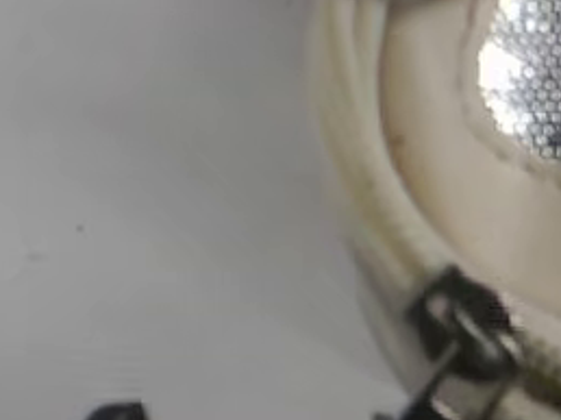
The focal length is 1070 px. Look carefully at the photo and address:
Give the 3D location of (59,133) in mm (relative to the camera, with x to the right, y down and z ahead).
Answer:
(-53, -18, 258)

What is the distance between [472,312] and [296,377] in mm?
144

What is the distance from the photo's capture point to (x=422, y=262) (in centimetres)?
9.9

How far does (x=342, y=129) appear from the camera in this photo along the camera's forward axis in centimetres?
10.6

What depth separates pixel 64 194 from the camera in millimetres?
255

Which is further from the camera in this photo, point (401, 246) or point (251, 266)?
point (251, 266)

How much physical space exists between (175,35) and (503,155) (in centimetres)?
17.1

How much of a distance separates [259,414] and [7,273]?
0.068m

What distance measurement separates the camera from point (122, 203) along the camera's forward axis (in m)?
0.253

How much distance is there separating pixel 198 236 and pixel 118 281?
0.070 feet

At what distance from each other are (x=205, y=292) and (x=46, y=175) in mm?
49

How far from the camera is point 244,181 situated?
0.823 feet

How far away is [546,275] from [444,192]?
0.040 ft

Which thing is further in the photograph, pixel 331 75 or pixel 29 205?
pixel 29 205

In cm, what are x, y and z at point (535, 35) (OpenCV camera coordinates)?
(2.5, -1.7, 10.6)

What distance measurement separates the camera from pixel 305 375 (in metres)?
0.239

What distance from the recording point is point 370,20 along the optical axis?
4.14 inches

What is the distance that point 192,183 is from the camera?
0.827 ft

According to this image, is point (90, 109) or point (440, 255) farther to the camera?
point (90, 109)

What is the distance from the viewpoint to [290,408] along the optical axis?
0.238 meters

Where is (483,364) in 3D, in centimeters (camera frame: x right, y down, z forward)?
(1.9, 1.4, 9.8)
